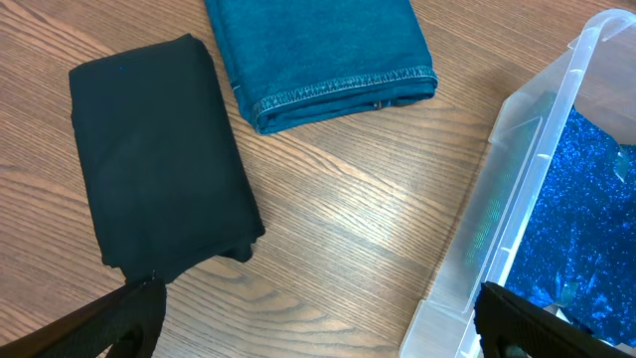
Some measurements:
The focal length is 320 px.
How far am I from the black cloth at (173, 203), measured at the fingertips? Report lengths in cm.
25.2 cm in a straight line.
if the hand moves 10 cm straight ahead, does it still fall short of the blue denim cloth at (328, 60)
Yes
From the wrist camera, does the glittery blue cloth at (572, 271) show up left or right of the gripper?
Right, judging by the image.
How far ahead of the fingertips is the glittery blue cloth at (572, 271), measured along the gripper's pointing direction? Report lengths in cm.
About 20.8 cm, forward only.
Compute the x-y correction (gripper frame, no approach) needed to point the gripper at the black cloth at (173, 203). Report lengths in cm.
Aligning the claw with the black cloth at (173, 203) in the gripper frame takes 13.8 cm to the left and 8.2 cm down.
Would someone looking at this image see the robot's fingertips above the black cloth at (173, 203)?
No.
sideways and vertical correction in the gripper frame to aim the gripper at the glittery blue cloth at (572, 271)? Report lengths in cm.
The alignment correction needed for the glittery blue cloth at (572, 271) in gripper coordinates is 28.7 cm to the right and 18.0 cm down.
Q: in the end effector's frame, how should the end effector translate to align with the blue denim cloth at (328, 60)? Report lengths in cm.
Roughly 0.9 cm to the right and 3.7 cm up.
